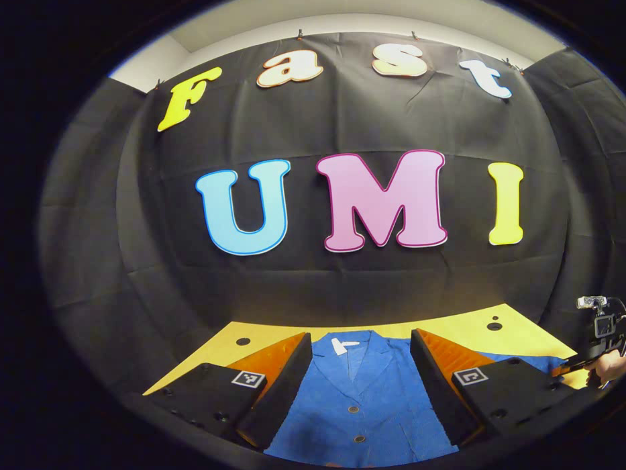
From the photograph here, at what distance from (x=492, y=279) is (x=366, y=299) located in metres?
0.437

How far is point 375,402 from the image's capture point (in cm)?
28.7

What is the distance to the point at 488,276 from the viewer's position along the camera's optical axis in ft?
1.667

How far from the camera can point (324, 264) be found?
62.3 centimetres

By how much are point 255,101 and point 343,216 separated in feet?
1.704

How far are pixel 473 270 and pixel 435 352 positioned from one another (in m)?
0.599

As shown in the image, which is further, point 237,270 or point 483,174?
point 237,270

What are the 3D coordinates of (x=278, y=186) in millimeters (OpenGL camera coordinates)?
(-104, 157, -601)

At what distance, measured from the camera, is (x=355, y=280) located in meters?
0.617

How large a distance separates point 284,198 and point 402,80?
0.563 metres

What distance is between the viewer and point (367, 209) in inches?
22.18

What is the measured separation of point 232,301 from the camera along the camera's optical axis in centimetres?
71.5

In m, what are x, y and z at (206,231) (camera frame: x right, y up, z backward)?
(-0.365, 0.013, -0.671)

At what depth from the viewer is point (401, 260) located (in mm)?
576

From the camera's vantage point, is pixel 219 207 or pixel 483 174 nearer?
pixel 483 174

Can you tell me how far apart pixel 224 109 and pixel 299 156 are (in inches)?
14.44

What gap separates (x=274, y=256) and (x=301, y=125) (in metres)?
0.446

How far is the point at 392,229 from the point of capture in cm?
56.5

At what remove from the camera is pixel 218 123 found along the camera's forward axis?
23.15 inches

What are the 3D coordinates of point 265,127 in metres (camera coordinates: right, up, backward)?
(-0.162, 0.363, -0.570)

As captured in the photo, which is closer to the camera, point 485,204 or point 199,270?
point 485,204
